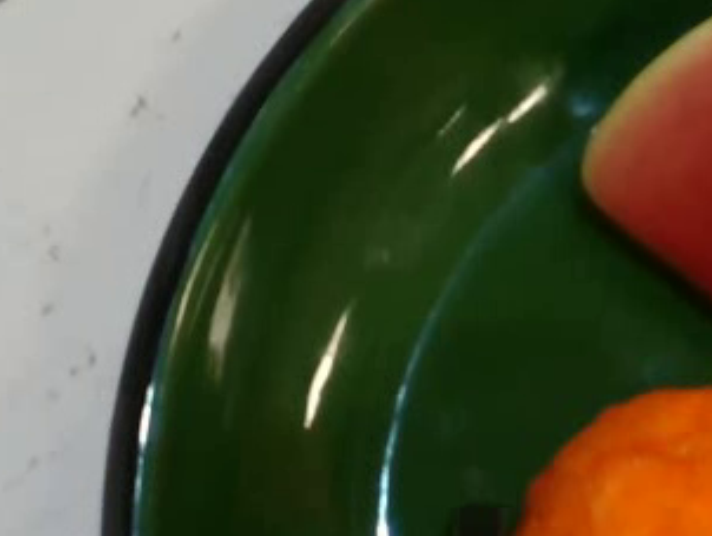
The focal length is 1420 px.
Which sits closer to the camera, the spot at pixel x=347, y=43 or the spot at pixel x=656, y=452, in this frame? The spot at pixel x=656, y=452.
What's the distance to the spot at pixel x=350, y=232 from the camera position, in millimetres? Roughly 219 mm.
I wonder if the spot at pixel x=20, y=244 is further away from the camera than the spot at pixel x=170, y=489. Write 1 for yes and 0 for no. 1
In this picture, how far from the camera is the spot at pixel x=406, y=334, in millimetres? Roughly 220 mm.
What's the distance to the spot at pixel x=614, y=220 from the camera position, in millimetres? Roughly 216 mm.
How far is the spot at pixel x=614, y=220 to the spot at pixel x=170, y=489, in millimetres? Roughly 78 mm.
